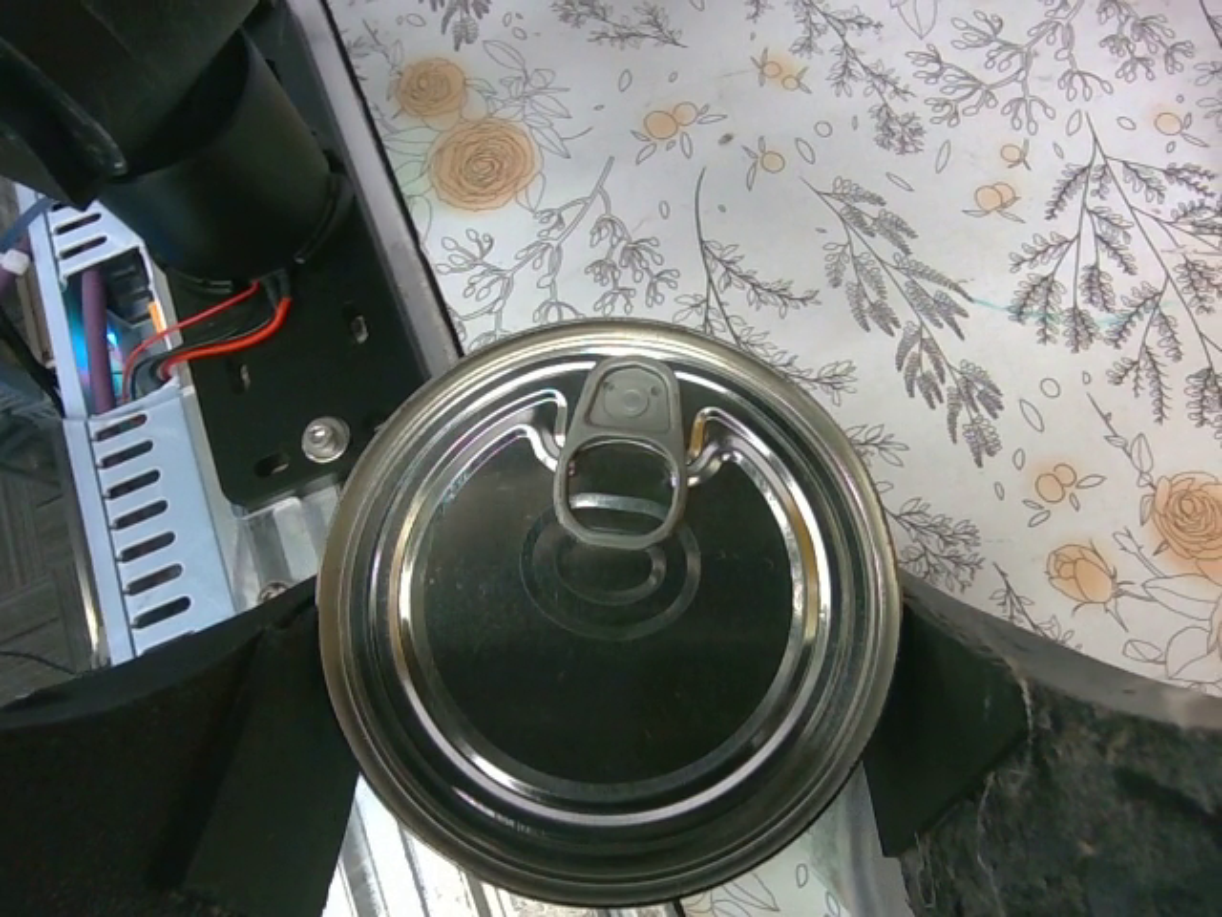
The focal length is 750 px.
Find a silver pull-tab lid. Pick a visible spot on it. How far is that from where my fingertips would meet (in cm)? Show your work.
Where the fingertips would meet: at (614, 560), depth ≈ 14.9 cm
Silver pull-tab lid: at (631, 405), depth ≈ 11.9 cm
Ahead = object depth - fingertip depth = 11.9 - 14.9 = -3.0 cm
Right of the fingertips ≈ 0.3 cm
Down from the fingertips ≈ -2.8 cm
Total distance = sqrt(ahead^2 + right^2 + down^2) = sqrt((-3.0)^2 + 0.3^2 + (-2.8)^2) = 4.1 cm
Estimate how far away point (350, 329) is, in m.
0.24
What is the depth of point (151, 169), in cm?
19.0
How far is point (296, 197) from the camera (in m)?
0.23
